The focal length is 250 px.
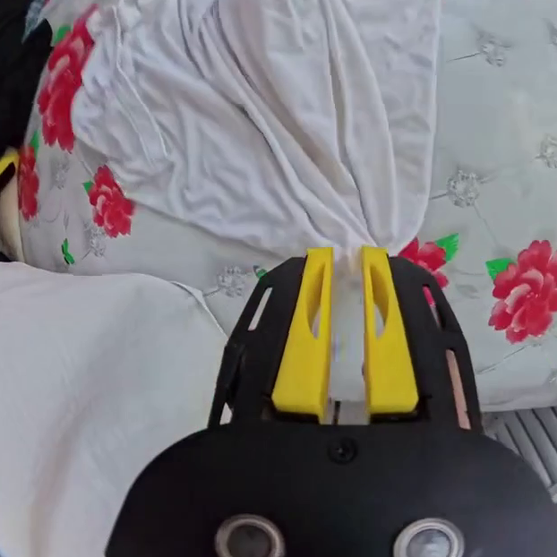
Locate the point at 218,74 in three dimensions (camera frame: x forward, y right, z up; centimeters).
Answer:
(13.8, -4.8, 13.6)

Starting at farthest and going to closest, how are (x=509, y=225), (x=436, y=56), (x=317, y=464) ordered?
(x=509, y=225), (x=436, y=56), (x=317, y=464)

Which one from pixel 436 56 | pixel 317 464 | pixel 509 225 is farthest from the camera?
pixel 509 225

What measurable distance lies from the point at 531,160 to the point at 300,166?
179mm

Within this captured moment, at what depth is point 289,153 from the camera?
152 mm

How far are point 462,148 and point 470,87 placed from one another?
0.153ft

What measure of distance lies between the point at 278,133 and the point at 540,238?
0.744ft

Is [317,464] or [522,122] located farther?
[522,122]

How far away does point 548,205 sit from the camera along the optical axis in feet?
0.385

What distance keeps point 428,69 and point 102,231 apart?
316 millimetres

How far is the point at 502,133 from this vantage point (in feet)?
0.367

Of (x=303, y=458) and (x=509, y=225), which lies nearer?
(x=303, y=458)

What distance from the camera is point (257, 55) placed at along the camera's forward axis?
0.125 metres

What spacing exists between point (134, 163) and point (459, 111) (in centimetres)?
25.5

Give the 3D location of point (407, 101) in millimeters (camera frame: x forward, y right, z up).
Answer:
(122, 78, 113)

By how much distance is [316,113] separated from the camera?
0.441ft

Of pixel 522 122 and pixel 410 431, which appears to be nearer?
pixel 410 431

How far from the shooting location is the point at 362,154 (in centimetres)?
14.0

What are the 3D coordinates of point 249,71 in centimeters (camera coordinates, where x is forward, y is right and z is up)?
(13.2, -2.6, 13.3)

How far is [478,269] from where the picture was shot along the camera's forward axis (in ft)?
0.513

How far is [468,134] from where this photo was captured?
0.404 feet

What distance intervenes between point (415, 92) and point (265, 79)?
9.8cm

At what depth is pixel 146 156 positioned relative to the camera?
0.180 meters
